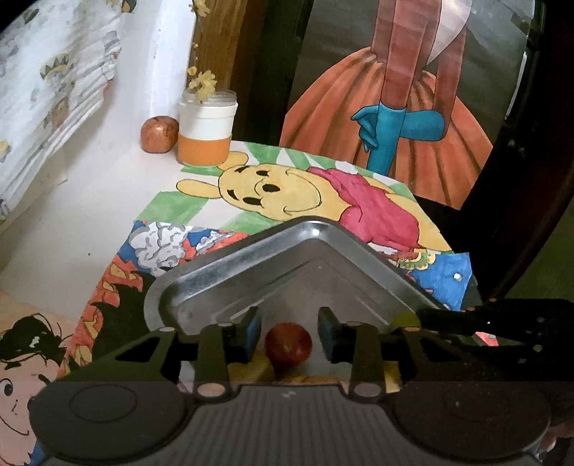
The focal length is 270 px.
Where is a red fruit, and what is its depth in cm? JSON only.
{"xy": [287, 342], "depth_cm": 14.4}
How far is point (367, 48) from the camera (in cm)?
46.8
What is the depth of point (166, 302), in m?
0.173
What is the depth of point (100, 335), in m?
0.143
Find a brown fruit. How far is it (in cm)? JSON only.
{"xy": [158, 134], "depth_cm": 34.1}
